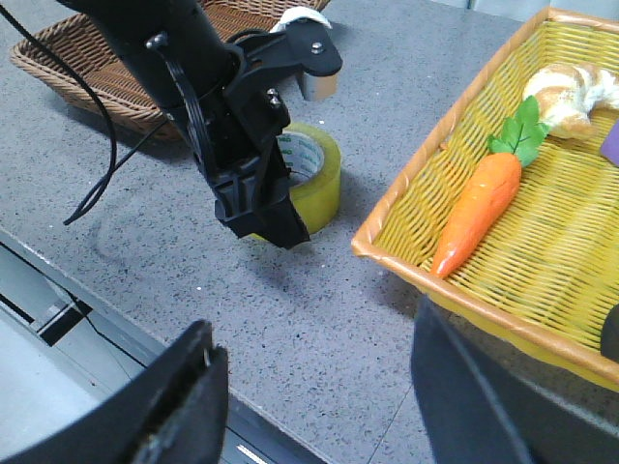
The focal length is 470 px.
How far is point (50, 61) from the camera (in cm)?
55.3
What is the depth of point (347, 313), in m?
0.361
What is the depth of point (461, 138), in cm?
42.5
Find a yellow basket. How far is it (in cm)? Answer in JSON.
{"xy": [538, 285], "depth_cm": 36.2}
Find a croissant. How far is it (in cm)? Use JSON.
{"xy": [568, 91], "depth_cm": 44.1}
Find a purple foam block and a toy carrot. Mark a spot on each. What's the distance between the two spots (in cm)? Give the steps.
Purple foam block: at (609, 149), depth: about 43.8 cm
Toy carrot: at (490, 188), depth: about 38.7 cm
Offset across the image: about 13.4 cm
Depth offset = 43.8 - 38.7 = 5.1 cm
Distance = sqrt(offset across the image^2 + depth offset^2) = sqrt(13.4^2 + 5.1^2) = 14.3 cm
